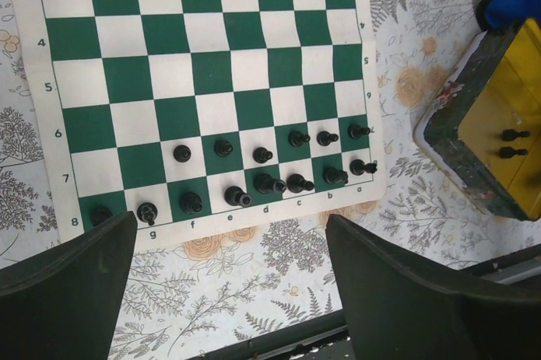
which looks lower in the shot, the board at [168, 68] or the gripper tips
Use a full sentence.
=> In the shot, the gripper tips appear lower than the board at [168, 68].
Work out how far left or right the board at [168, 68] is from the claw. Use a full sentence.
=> Compared with the fingertips, the board at [168, 68] sits off to the side by 5.9 cm left.
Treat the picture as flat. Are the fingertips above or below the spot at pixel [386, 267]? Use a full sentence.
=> In the picture, the fingertips are above the spot at pixel [386, 267].
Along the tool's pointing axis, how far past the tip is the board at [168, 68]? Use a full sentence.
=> Along where the gripper points, the separation between its tips and the board at [168, 68] is 18.1 cm.
